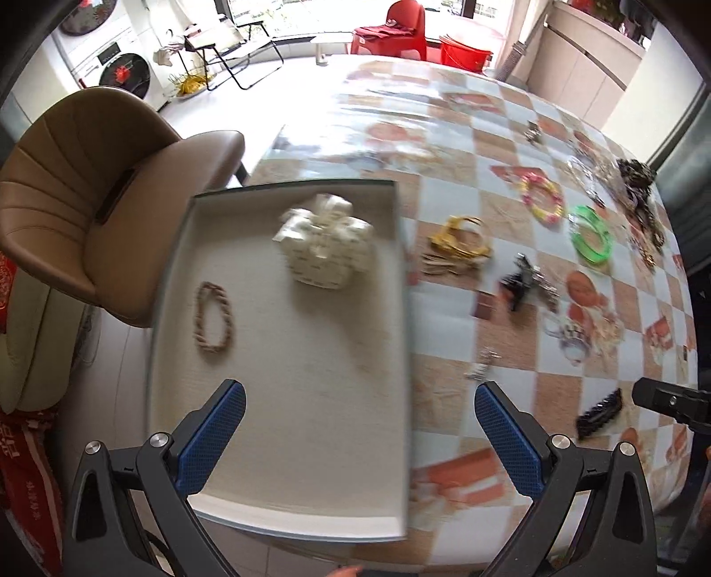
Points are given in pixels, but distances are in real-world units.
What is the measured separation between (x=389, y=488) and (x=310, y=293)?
17.1cm

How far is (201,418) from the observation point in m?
0.073

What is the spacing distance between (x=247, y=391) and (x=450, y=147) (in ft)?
1.145

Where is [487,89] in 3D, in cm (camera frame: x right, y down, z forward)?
(22.9, -38.0, 33.6)

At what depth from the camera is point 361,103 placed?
1.059ft

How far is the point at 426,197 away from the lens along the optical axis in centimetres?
26.4

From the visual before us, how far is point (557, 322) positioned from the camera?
0.718ft

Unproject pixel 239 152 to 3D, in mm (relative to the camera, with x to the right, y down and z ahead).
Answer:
(-265, -336, 501)

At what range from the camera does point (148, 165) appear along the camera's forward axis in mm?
477

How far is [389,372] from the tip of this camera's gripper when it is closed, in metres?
0.082

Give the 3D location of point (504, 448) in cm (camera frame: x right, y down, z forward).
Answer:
(4.9, 4.9, 7.4)

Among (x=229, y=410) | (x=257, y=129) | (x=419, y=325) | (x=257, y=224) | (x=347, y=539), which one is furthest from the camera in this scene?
(x=257, y=129)

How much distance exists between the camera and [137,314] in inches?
14.52

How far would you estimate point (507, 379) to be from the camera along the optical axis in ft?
0.673

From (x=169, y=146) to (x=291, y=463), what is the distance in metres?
0.756

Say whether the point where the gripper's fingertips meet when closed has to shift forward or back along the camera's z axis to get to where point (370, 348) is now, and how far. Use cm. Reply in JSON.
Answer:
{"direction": "forward", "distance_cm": 8.2}

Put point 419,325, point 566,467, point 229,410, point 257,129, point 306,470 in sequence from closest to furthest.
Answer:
point 566,467
point 229,410
point 306,470
point 419,325
point 257,129

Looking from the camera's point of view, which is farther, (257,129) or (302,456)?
(257,129)

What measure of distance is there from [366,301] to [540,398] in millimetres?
182

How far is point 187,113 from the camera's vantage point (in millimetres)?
1256

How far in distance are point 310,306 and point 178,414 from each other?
158 millimetres

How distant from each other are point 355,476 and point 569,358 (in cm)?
22.4

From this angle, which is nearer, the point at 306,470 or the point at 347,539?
the point at 347,539

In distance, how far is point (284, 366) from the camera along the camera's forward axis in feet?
0.681

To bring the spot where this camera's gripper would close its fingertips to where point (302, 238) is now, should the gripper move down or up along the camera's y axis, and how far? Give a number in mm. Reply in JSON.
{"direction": "up", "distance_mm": 85}

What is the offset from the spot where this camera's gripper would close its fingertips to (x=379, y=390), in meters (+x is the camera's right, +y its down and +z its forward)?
(0.016, 0.031, 0.072)

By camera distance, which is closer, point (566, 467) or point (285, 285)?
point (566, 467)
